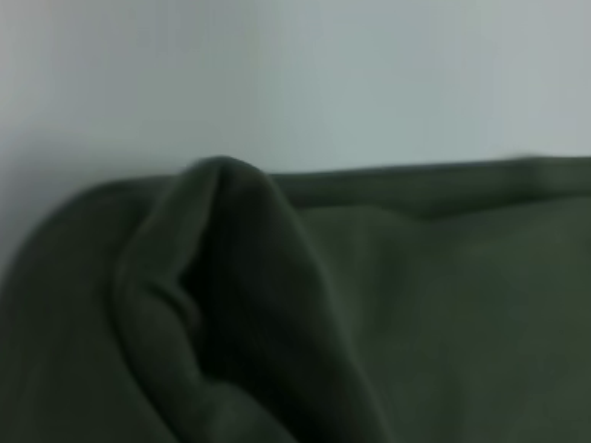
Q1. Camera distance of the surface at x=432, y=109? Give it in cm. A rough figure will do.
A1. That's 38 cm.

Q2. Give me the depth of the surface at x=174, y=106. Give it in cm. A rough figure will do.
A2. Roughly 30 cm.

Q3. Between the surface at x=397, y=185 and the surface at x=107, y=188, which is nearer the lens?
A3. The surface at x=107, y=188, by the look of it.

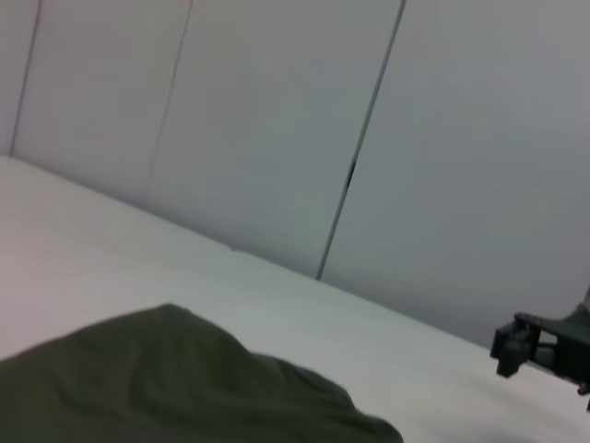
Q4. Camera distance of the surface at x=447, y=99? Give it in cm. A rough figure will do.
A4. That's 80 cm.

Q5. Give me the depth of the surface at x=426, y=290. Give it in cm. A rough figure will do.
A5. Roughly 82 cm.

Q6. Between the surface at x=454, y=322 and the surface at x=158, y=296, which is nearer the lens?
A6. The surface at x=158, y=296, by the look of it.

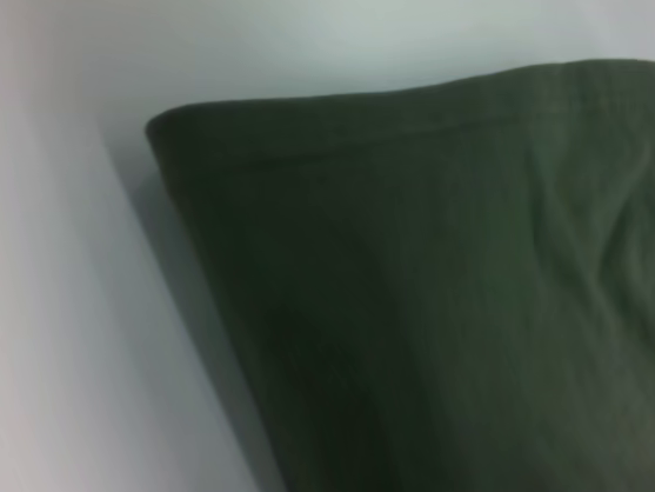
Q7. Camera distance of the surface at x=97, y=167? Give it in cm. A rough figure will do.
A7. That's 19 cm.

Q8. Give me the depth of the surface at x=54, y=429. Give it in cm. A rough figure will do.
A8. Roughly 16 cm.

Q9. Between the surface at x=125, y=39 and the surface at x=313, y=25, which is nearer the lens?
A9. The surface at x=125, y=39, by the look of it.

